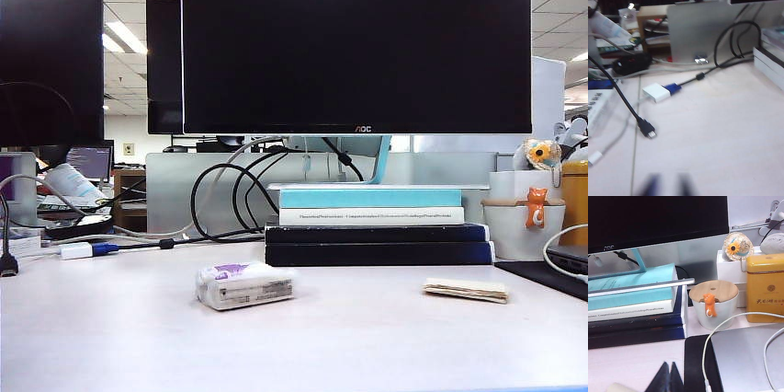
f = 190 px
In this image, the depth of the white adapter @ x=656, y=91 is roughly 43.2 cm.
For alignment with the white adapter @ x=656, y=91, the direction of travel is left.
